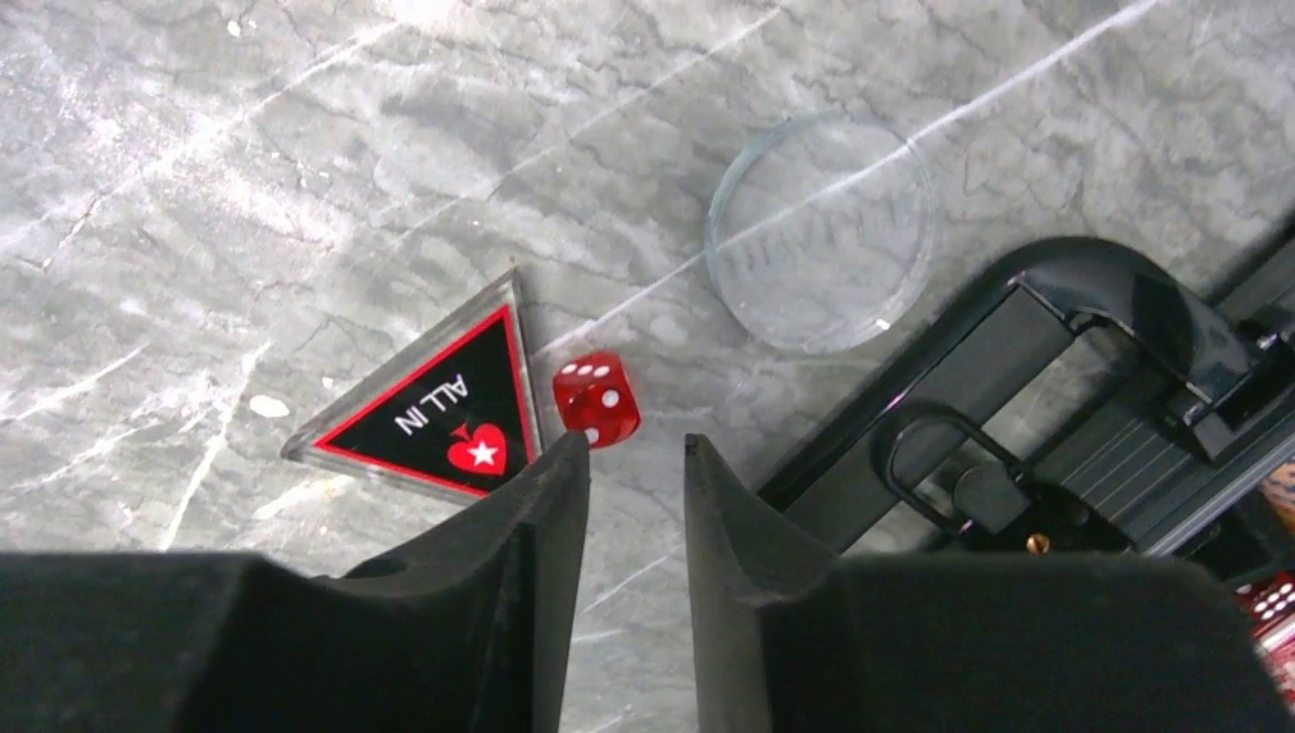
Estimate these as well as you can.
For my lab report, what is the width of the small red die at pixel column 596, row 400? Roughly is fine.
Roughly 2 cm
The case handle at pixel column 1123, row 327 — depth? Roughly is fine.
Roughly 16 cm
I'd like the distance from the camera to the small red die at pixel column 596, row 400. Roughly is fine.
Roughly 17 cm
